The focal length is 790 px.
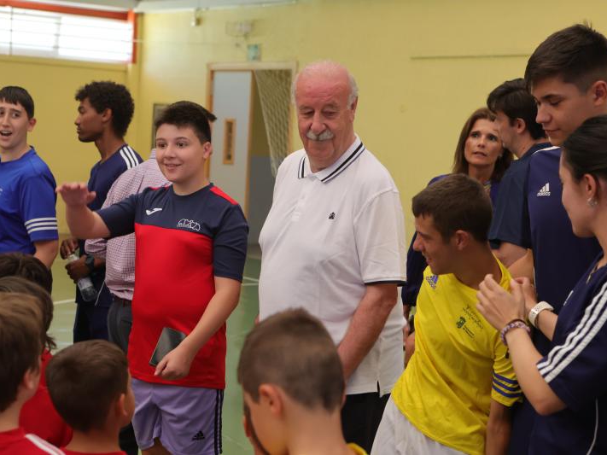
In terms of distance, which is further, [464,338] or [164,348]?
[164,348]

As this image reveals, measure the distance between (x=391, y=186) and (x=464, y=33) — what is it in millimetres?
6559

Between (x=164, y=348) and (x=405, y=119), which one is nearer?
(x=164, y=348)

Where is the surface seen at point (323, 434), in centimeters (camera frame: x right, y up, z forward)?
(4, -40, 153)

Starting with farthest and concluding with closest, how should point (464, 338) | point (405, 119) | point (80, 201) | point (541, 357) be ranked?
point (405, 119) > point (80, 201) > point (464, 338) > point (541, 357)

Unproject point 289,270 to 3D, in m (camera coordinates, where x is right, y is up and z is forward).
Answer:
(-0.05, -0.15, 2.76)

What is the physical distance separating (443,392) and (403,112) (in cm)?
736

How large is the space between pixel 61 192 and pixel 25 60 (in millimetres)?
10264

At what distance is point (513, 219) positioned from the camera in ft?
9.40

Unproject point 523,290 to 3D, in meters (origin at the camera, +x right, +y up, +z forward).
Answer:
(0.62, -0.18, 2.20)

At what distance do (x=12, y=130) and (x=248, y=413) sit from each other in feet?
10.4

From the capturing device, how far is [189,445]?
3107 mm

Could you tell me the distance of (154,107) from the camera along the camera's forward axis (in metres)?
13.3

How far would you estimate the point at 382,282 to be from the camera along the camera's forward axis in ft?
8.71

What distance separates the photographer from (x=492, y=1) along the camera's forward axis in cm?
852

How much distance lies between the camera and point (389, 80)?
9.67 meters

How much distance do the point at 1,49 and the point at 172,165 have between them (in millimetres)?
10206

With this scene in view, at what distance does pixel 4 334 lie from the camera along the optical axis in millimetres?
2038

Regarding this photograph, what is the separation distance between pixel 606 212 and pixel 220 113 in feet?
35.6

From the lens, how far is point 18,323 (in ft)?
6.80

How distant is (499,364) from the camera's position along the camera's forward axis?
2.33 metres

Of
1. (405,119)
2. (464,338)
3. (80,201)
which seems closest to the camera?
(464,338)
